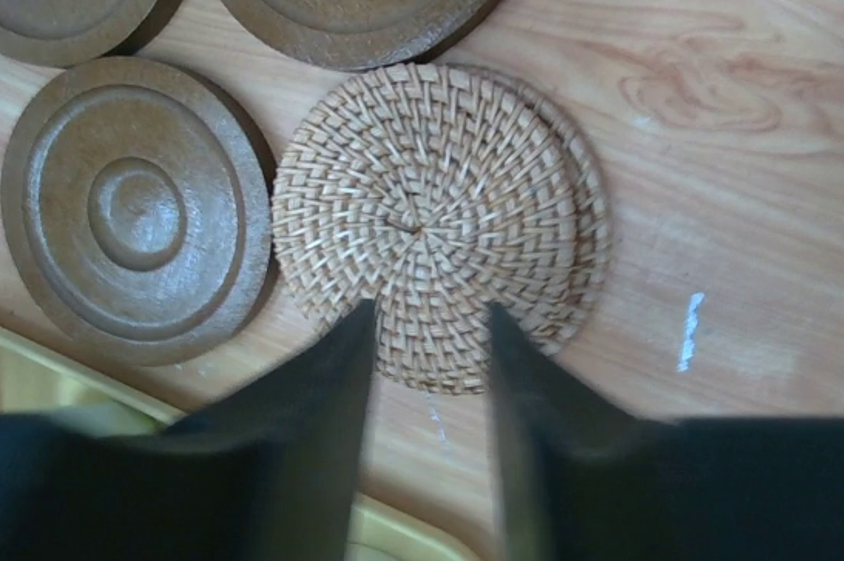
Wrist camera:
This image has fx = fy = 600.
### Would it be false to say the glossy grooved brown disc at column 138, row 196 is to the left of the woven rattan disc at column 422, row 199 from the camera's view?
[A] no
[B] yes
[A] no

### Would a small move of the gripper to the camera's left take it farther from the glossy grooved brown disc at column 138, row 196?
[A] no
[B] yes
[A] no

